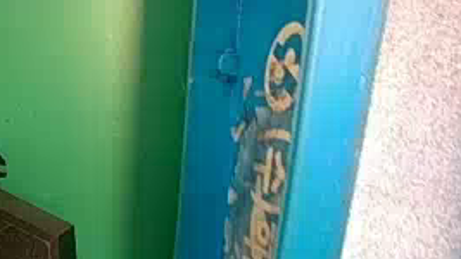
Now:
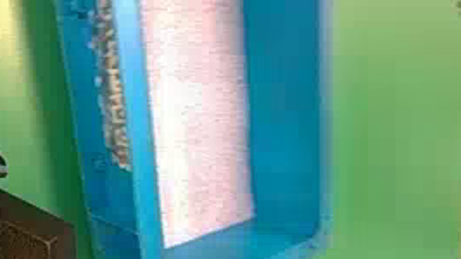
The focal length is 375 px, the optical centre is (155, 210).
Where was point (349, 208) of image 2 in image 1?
out of view
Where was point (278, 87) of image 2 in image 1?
out of view
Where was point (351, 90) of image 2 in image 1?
out of view
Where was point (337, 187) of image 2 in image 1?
out of view
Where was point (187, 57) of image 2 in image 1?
[397, 164]
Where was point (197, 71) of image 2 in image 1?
[408, 188]
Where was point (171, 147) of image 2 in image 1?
out of view
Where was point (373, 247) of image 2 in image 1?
out of view
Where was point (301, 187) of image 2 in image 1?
out of view
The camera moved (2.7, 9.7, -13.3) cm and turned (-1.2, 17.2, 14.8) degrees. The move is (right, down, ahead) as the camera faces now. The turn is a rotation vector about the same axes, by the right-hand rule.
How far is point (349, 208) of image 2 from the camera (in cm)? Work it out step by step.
In image 1: out of view, so can't triangulate
Depth ≈ 61.2 cm
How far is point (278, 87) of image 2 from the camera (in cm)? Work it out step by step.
In image 1: out of view, so can't triangulate
Depth ≈ 39.5 cm
